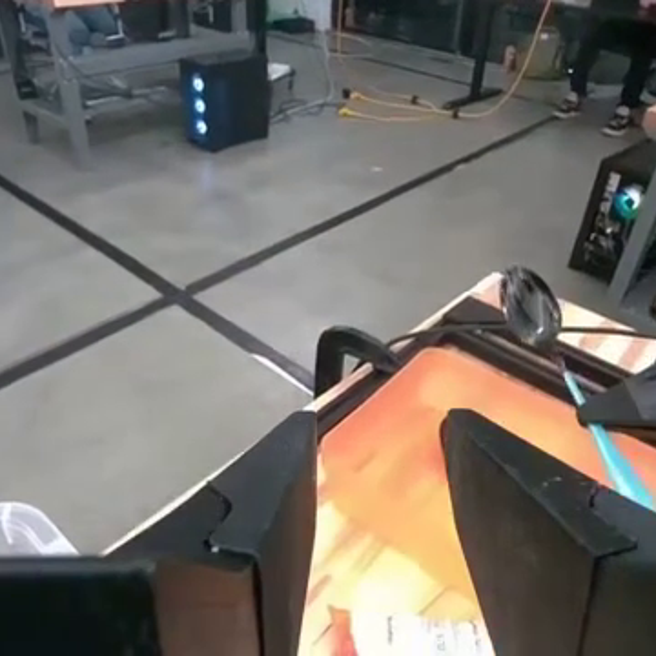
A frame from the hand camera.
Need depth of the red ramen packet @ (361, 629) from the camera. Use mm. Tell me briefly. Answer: Roughly 395 millimetres.
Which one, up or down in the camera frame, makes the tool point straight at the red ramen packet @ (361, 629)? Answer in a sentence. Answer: Head down to aim at the red ramen packet @ (361, 629).
